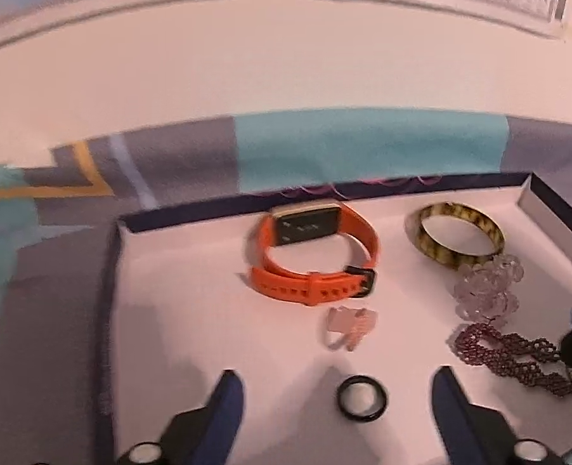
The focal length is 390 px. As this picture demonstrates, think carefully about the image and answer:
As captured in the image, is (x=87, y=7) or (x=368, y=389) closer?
(x=368, y=389)

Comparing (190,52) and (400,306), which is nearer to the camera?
(400,306)

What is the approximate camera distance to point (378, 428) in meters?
0.147

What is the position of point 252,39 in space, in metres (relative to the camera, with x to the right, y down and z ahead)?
(-0.028, -0.143, 0.264)

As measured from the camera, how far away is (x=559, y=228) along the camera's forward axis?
0.784 ft

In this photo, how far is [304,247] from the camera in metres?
0.237

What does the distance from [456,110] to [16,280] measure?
1.261 ft

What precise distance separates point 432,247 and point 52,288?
0.778ft

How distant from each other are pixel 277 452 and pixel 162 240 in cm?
14.0

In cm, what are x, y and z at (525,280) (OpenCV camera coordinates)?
(15.1, 2.8, 21.3)

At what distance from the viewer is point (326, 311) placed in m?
0.198

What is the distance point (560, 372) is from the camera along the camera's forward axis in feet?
0.514

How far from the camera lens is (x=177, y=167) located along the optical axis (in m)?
0.287

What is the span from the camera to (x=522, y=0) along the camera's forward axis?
0.266 meters

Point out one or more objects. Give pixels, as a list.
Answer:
- plain glossy black ring (363, 400)

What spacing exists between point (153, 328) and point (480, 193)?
240mm

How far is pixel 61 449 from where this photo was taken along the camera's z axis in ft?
0.443
